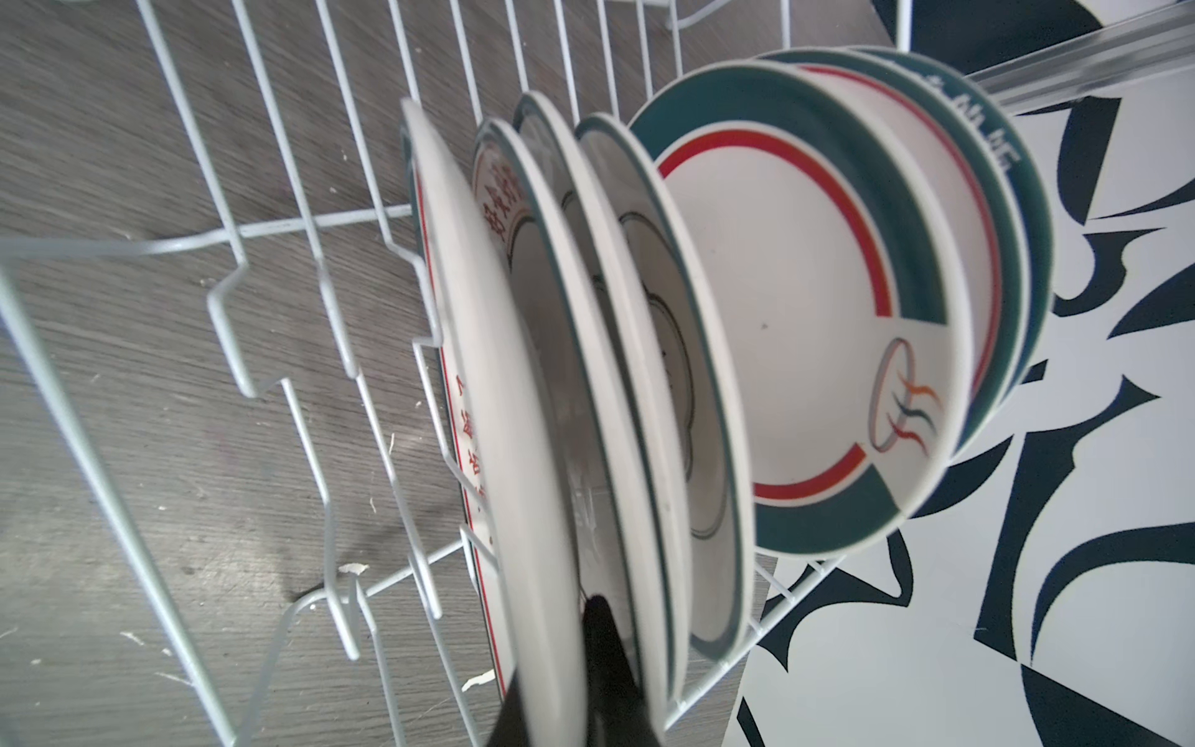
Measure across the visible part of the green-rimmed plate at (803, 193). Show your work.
Physical size ≈ 13.6 cm
Edge pixels: (755, 61), (895, 524)
Size in the image = √((895 - 755)² + (524 - 61)²) = 484 px
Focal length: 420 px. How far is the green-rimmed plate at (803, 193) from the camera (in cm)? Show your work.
Depth = focal length · physical size / size in the image = 420 · 13.6 / 484 = 11.8 cm
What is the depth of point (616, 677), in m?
0.071
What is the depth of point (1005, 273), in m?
0.123
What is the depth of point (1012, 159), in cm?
12.3
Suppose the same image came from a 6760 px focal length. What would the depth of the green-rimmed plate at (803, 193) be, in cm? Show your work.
Depth = focal length · physical size / size in the image = 6760 · 13.6 / 484 = 190.0 cm
